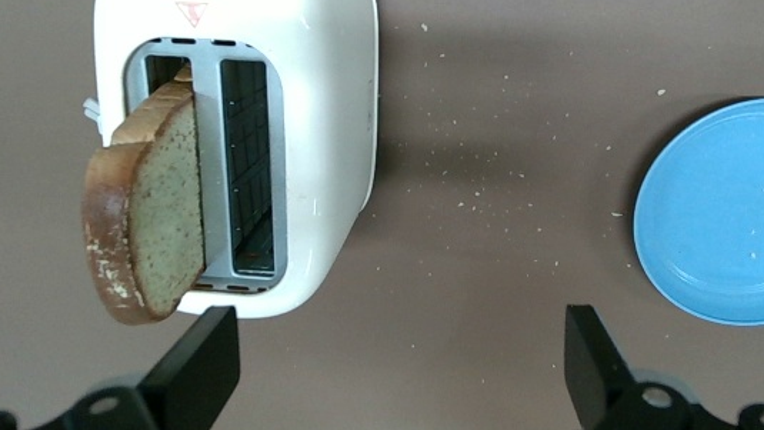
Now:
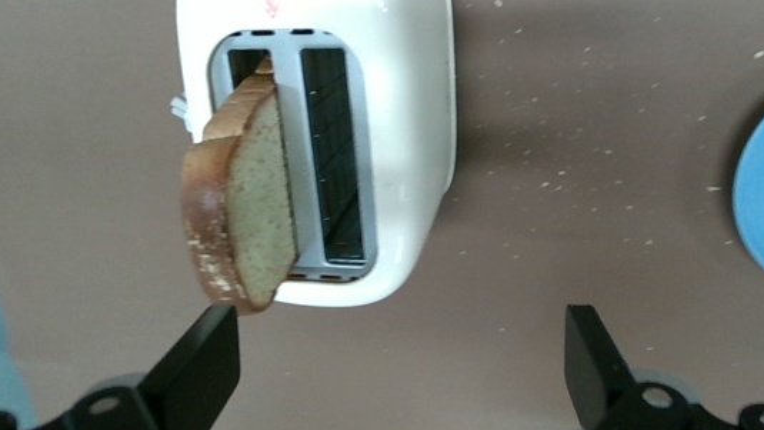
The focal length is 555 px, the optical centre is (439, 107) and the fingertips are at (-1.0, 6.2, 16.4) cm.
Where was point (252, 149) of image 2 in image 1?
[162, 156]
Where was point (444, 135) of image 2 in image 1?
[364, 151]
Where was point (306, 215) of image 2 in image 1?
[217, 224]
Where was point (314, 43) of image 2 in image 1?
[236, 55]
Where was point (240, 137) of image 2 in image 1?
[151, 143]
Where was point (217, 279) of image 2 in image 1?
[115, 285]
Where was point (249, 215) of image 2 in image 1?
[154, 222]
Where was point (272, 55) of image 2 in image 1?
[191, 63]
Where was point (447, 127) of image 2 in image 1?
[367, 145]
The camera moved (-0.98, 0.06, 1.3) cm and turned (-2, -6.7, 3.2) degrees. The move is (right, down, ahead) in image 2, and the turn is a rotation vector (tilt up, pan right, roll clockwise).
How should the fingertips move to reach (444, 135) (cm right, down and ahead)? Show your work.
In image 1: (364, 151)
Lens distortion: small
Corrected for the turn = (364, 151) rotated by (2, 6.7, -3.2) degrees = (431, 134)
Parallax in x = 431 - 444 = -13 px
Pixels from centre = 431 - 439 = -8 px
Depth = (focal length * move right - pixels from centre * move ahead) / parallax = (555 * (-0.98) - (-8) * 1.3) / (-13) = (-543.9 - (-10.4)) / (-13) = -533.5 / (-13) = 41.0 cm
Right of the camera = (x - centre x) * depth / focal length = (444 - 439) * 41.0 / 555 = 0.4 cm
Down from the camera = (y - centre y) * depth / focal length = (135 - 107) * 41.0 / 555 = 2.1 cm
Offset = (right, down, depth) - fingertips = (0.4, 2.1, 41.0) - (-1.0, 6.2, 16.4) = (1.4, -4.1, 24.6) cm
Between the fingers? no
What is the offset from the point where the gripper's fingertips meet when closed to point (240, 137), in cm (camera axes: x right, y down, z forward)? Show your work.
In image 1: (151, 143)
Lens distortion: small
Corrected for the turn = (151, 143) rotated by (2, 6.7, -3.2) degrees = (231, 136)
Parallax in x = 231 - 240 = -9 px, too small to triangulate
Depth: about 25.5 cm
Right of the camera = (x - centre x) * depth / focal length = (240 - 439) * 25.5 / 555 = -9.1 cm
Down from the camera = (y - centre y) * depth / focal length = (137 - 107) * 25.5 / 555 = 1.4 cm
Offset = (right, down, depth) - fingertips = (-9.1, 1.4, 25.5) - (-1.0, 6.2, 16.4) = (-8.1, -4.8, 9.1) cm
Between the fingers? no
